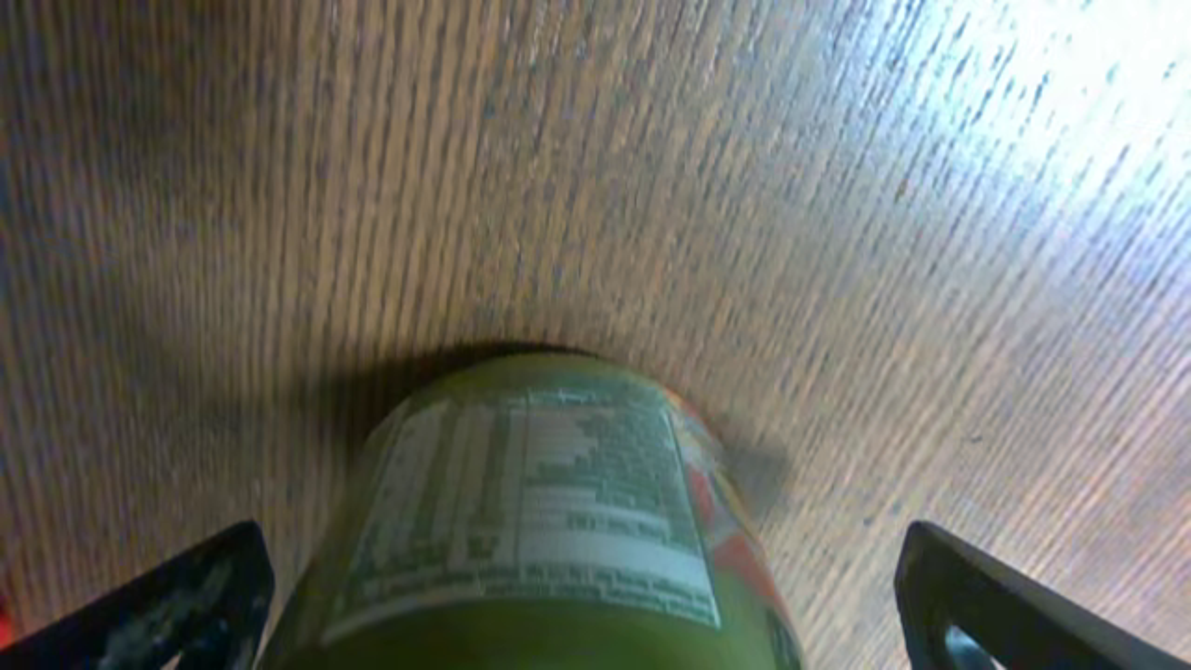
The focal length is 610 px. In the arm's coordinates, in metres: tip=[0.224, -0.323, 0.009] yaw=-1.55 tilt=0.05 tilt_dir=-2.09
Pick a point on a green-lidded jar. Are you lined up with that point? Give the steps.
Green-lidded jar: at (540, 542)
Where the gripper would land: (585, 476)
Error right in the picture ~ -0.006 m
Error up in the picture ~ 0.029 m (measured in the arm's xy plane; from this camera angle, the point appears below the landing spot)
Picture right, in the arm's axes = (cos(yaw), sin(yaw)) = (cos(-1.55), sin(-1.55)) = (0.021, -1.000)
Picture up, in the arm's axes = (-sin(yaw), cos(yaw)) = (1.000, 0.021)
Move = error right * picture right + error up * picture up = -0.006 * (0.021, -1.000) + 0.029 * (1.000, 0.021) = (0.029, 0.007) m
New position = tip + move = (0.224, -0.323) + (0.029, 0.007) = (0.253, -0.316) m
Length of the move = sqrt(0.029**2 + 0.007**2) = 0.030 m
Lined up (within 0.02 m)? 0.030 >= 0.02, so no
